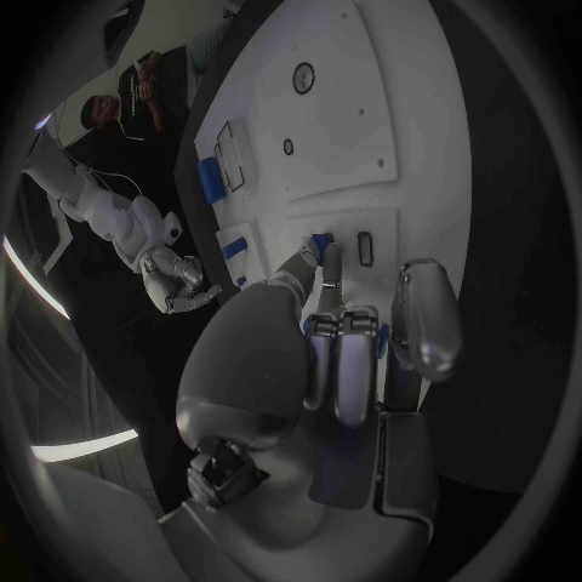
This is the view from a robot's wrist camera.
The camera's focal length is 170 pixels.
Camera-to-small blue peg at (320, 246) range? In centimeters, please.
As far as I can tell, the small blue peg at (320, 246) is 13.8 cm from the camera.

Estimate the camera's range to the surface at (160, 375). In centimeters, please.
The distance from the camera to the surface at (160, 375) is 59.7 cm.

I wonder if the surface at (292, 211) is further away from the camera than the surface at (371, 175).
Yes.

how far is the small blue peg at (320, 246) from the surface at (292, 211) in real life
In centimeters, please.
The vector from the surface at (292, 211) to the small blue peg at (320, 246) has a length of 5.7 cm.

